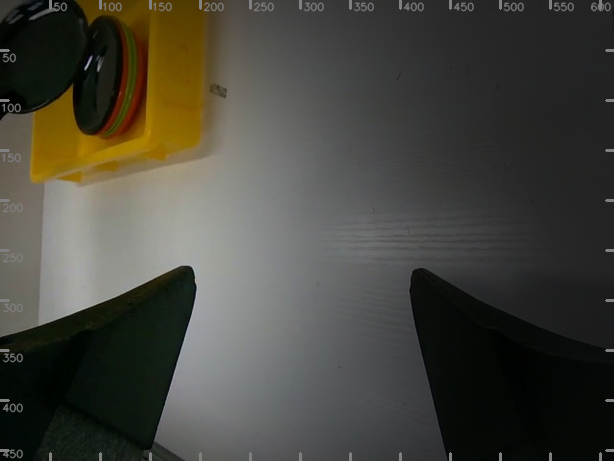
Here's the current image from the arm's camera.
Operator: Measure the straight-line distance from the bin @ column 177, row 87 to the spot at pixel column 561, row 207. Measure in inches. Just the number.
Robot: 13.5
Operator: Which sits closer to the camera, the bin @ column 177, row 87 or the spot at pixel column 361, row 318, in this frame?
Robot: spot at pixel column 361, row 318
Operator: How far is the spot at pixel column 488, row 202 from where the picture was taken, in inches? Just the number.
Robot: 8.5
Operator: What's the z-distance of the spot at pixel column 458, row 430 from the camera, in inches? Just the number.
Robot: 3.9
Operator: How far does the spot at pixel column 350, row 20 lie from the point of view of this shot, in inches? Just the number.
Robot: 11.2
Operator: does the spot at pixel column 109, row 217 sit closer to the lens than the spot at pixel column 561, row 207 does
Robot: no
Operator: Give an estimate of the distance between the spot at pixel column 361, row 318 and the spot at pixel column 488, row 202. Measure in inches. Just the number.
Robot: 4.5
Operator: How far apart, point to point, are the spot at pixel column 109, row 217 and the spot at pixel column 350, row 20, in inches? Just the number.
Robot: 16.8
